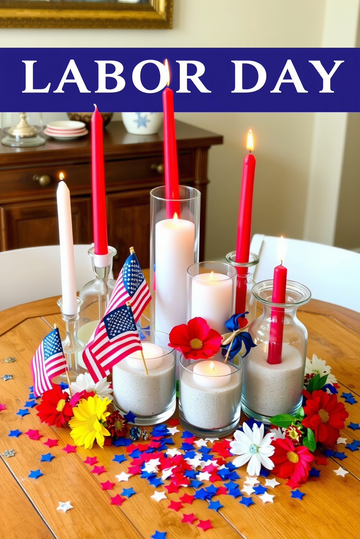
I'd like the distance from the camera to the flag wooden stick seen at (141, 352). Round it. roughly 1.2 m
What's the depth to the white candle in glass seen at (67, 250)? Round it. roughly 1.3 m
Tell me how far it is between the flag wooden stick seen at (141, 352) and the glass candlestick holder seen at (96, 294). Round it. roughly 0.2 m
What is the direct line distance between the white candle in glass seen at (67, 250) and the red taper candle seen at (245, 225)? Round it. roughly 0.3 m
